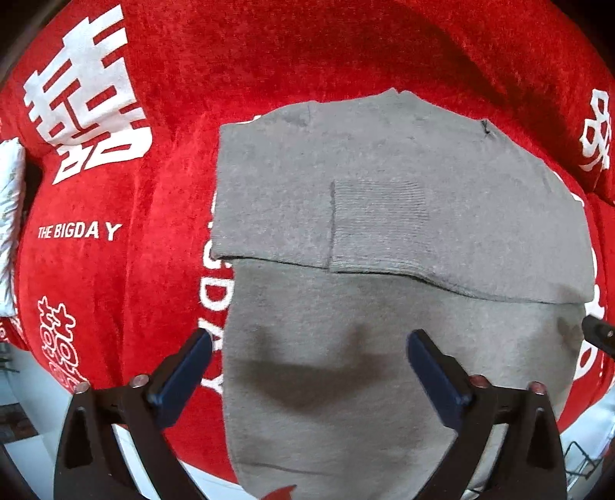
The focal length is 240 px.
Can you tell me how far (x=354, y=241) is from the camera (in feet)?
0.569

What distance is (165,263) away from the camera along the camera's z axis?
207 mm

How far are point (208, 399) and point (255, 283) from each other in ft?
0.374

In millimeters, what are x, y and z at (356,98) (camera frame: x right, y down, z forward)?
(56, -186, 225)

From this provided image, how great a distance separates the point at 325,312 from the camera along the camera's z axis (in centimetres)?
16.7

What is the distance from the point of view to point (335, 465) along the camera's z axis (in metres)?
0.139

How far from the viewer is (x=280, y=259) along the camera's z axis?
0.562ft

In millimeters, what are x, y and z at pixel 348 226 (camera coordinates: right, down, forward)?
(31, -26, 178)

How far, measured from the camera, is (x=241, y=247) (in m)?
0.171

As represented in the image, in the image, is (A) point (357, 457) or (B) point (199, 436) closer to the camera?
(A) point (357, 457)

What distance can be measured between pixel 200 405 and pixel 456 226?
27.7 cm

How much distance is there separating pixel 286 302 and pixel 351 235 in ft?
0.224

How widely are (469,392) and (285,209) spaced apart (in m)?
0.170

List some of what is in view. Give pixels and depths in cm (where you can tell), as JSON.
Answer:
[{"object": "red plush cloth", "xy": [162, 69]}, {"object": "grey knit garment", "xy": [384, 215], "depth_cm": 17.7}]

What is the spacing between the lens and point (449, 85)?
18.8 centimetres

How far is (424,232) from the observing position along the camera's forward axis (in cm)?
17.3

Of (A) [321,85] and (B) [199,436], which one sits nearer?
(B) [199,436]
